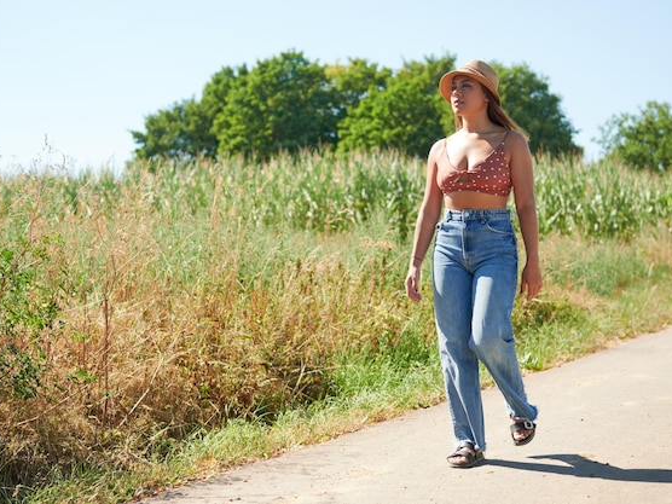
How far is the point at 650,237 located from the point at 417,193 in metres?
5.54

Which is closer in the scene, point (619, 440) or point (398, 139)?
point (619, 440)

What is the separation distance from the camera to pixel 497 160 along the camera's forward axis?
5042mm

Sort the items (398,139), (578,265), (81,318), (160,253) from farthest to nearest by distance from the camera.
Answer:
(398,139)
(578,265)
(160,253)
(81,318)

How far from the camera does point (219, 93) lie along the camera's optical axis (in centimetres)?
6761

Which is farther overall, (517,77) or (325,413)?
(517,77)

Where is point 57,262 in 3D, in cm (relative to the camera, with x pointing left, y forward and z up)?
(209, 662, -8)

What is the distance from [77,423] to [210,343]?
157 centimetres

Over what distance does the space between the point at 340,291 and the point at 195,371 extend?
2.42m

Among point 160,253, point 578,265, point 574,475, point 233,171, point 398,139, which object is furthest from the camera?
point 398,139

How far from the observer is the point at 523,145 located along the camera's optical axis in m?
5.07

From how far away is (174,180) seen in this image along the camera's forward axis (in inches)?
652

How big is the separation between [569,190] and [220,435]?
16.4 meters

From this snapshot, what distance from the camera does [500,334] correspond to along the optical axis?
4.87 metres

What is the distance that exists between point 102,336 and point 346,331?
2573 mm

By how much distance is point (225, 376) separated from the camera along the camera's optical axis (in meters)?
6.56

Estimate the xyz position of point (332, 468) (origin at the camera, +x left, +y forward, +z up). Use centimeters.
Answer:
(2, 530, -131)

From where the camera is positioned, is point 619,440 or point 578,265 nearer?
point 619,440

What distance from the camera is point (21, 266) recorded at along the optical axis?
553 centimetres

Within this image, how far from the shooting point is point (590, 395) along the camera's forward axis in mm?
7239

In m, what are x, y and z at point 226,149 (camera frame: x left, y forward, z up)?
(7.78, 62.57, 7.31)

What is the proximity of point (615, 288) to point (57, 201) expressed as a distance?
9568 mm

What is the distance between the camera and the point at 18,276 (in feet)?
17.2
